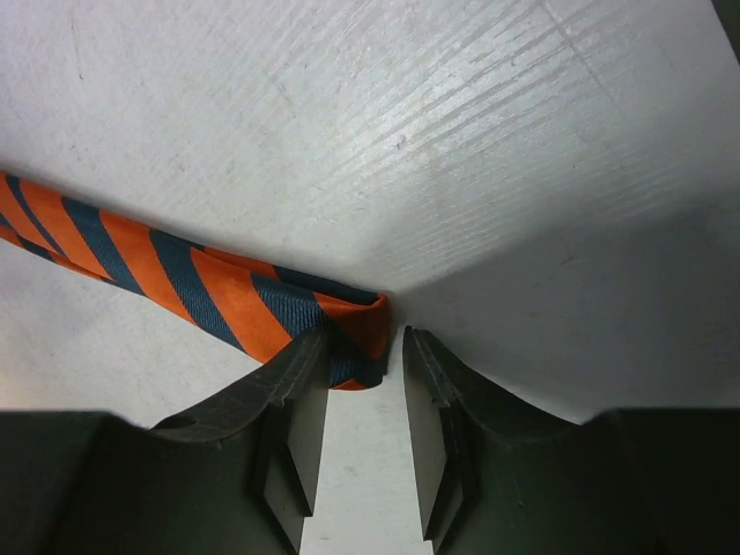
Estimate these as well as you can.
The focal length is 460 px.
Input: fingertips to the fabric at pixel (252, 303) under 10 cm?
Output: Yes
